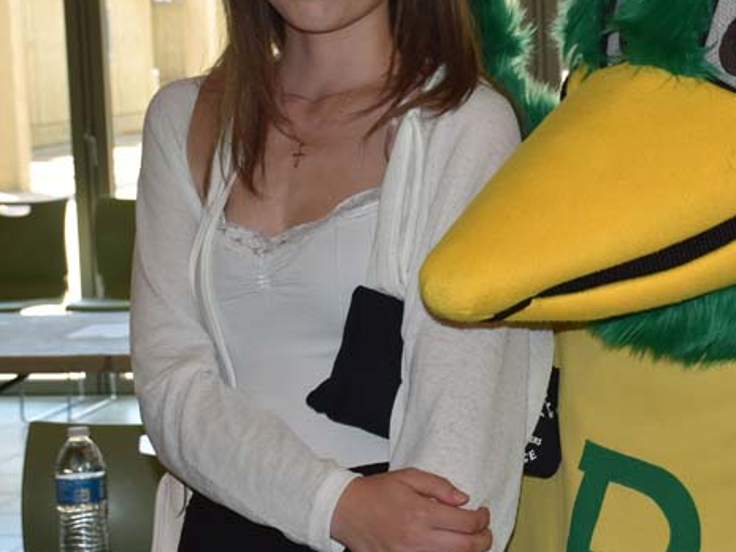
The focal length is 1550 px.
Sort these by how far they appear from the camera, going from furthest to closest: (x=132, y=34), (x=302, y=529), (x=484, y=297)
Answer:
1. (x=132, y=34)
2. (x=302, y=529)
3. (x=484, y=297)

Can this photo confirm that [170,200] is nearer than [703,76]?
No

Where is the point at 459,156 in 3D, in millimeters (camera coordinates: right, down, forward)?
(72, -95, 1228)

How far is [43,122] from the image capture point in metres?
6.93

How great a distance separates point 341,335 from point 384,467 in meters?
0.11

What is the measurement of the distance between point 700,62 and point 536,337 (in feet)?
0.97

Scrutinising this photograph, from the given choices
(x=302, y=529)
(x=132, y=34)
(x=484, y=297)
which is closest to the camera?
(x=484, y=297)

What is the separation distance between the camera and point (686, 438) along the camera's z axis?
3.55 ft

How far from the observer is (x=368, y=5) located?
128 cm

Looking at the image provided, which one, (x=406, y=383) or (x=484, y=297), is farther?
(x=406, y=383)

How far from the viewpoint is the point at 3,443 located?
6.17 m

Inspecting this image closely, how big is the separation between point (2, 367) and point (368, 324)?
102 inches

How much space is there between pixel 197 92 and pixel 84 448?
1083mm

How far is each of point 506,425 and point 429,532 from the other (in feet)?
0.36

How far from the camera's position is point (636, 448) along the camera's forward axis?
1.11 meters

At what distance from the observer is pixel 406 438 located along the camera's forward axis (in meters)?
1.20

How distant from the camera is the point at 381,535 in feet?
3.77

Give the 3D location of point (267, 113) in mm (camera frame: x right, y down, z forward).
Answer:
(-84, -138, 1334)

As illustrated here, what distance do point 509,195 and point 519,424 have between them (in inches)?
10.4

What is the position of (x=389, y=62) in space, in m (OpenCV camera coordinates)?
(0.02, -0.18, 1.33)

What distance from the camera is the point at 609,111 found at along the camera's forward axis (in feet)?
3.37

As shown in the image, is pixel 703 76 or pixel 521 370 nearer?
pixel 703 76

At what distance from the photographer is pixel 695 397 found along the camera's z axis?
107 cm
